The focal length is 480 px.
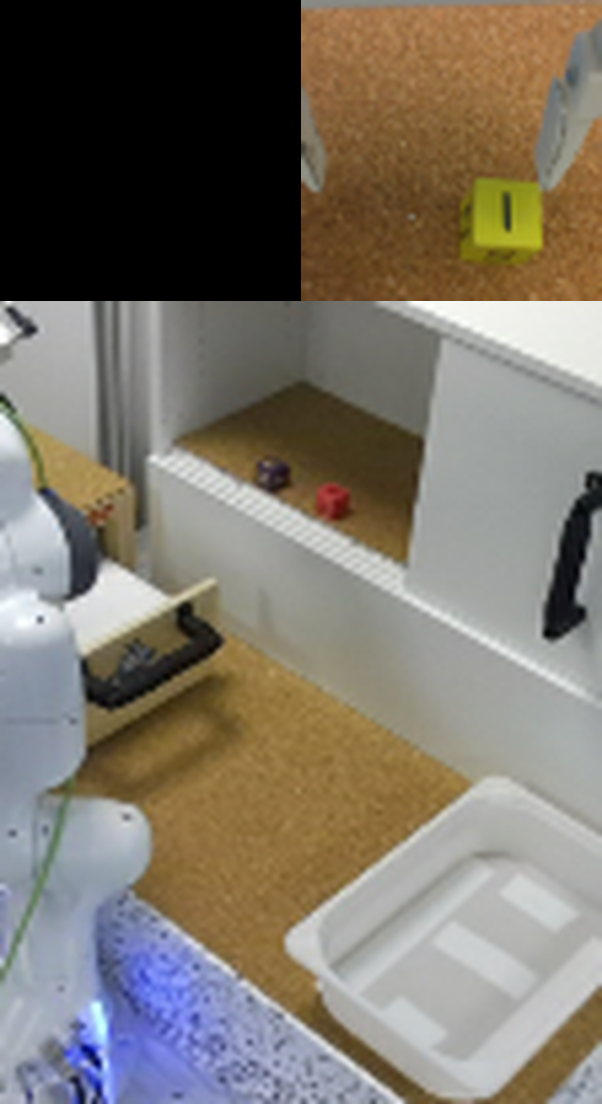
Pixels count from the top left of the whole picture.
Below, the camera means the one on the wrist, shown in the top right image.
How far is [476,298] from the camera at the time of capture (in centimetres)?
25.1

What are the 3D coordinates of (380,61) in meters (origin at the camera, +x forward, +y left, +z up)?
(0.301, 0.044, 0.056)

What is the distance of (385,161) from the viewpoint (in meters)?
0.273

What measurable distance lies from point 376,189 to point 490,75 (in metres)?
0.107

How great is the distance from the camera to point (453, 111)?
0.296 meters

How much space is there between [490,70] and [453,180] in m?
0.082

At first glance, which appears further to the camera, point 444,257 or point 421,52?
point 421,52

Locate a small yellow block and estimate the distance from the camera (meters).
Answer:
(504, 216), 0.236 meters

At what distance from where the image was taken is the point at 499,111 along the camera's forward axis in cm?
30.2

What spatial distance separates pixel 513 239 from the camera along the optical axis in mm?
230

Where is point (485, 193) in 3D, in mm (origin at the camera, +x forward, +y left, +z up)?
(237, -17, -21)

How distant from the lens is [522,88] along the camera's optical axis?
1.025 feet

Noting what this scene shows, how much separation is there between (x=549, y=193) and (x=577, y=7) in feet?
0.486

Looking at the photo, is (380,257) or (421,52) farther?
(421,52)

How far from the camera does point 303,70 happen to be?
11.36 inches

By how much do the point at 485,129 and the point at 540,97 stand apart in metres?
0.046

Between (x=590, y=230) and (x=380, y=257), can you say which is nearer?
(x=380, y=257)

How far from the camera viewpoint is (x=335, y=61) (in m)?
0.295
